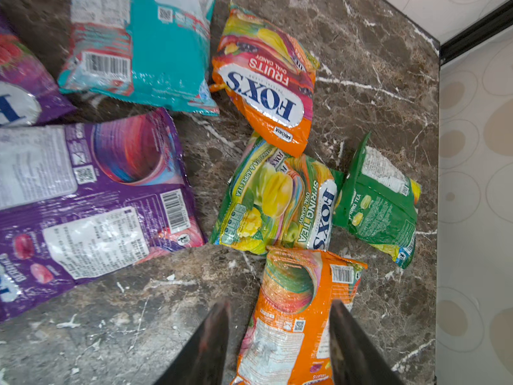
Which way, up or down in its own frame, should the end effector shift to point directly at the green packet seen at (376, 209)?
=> In the tool frame, pointing straight at the green packet seen at (376, 209) requires the gripper to move down.
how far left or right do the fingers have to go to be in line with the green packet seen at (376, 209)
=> 13.1 cm to the right to line up with the green packet seen at (376, 209).
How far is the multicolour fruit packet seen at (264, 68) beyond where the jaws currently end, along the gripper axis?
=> Around 19.3 cm to go.
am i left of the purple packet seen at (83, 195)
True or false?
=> False.
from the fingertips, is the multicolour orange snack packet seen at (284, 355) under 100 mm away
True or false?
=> False.
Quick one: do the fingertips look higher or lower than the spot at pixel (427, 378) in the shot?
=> The fingertips are higher in the shot.
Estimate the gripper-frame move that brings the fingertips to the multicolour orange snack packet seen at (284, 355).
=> The TCP reaches the multicolour orange snack packet seen at (284, 355) after a tool-frame translation of 0.7 cm to the right, 14.7 cm down and 6.2 cm forward.
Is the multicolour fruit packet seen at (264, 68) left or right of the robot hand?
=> I'd say left.
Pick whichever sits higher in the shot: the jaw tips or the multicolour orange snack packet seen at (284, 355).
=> In the shot, the jaw tips appear higher than the multicolour orange snack packet seen at (284, 355).
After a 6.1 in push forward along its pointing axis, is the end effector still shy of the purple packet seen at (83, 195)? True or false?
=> False.
